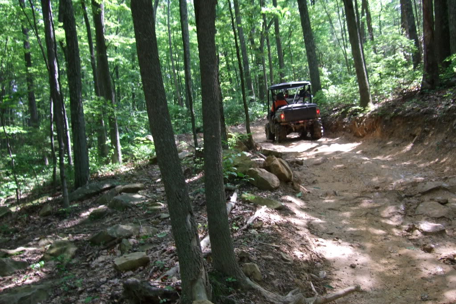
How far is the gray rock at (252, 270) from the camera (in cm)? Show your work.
Edge pixels: (243, 271), (260, 271)
True span ≈ 20.8 cm
Span in the image = 260 - 243 = 17 px
Focal length ≈ 320 px
Depth = focal length * true span / span in the image = 320 * 20.8 / 17 = 391.5 cm
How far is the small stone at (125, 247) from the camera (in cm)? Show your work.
Edge pixels: (124, 238), (124, 253)
True span ≈ 23.9 cm
Span in the image = 253 - 238 = 15 px
Depth = focal length * true span / span in the image = 320 * 23.9 / 15 = 509.9 cm
